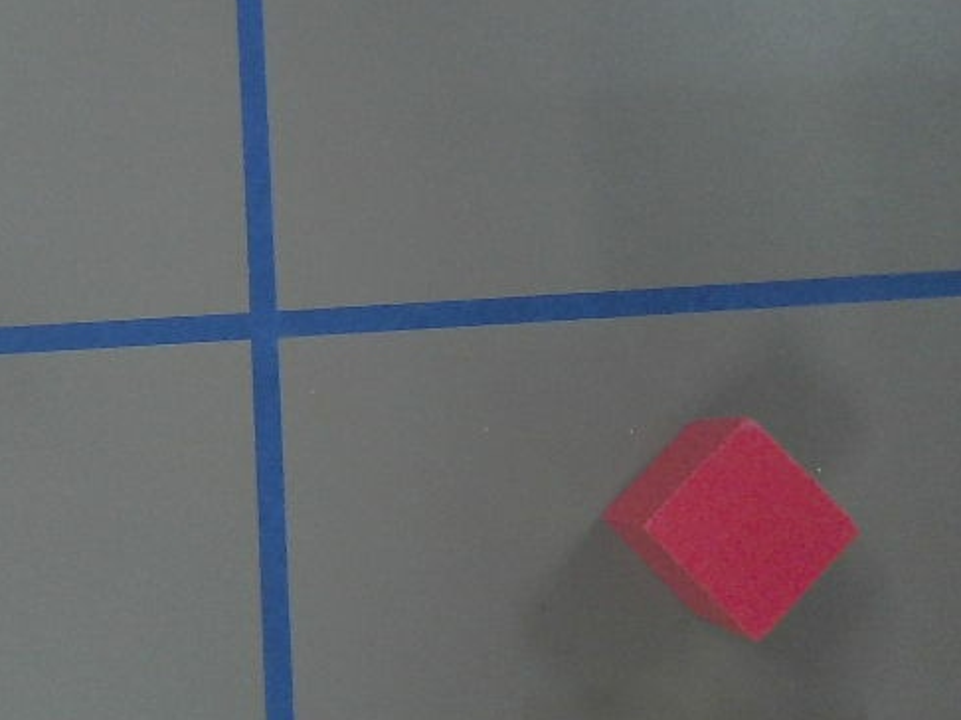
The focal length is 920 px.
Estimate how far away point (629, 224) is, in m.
0.348
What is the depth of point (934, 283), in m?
0.347
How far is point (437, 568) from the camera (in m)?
0.335
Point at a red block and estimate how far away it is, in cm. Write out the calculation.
Pixel: (728, 519)
Endpoints: (662, 453), (802, 593)
Size in pixels = √((802 - 662)² + (593 - 453)²) = 198 px
Real size ≈ 6.2 cm
Distance = focal length × real size / size in pixels = 920 × 6.2 / 198 = 28.8 cm
